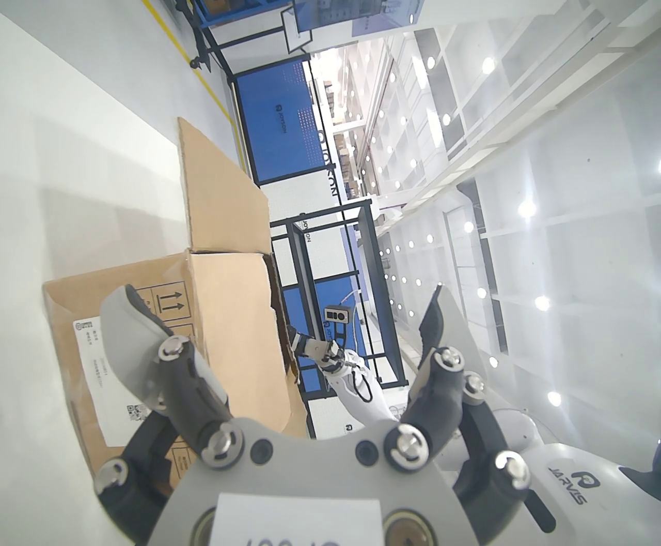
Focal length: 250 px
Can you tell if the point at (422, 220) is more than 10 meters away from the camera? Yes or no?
no

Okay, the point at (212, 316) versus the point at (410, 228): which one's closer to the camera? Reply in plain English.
The point at (212, 316) is closer.

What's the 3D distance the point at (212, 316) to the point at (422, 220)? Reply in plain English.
About 6.22 meters, straight-line.

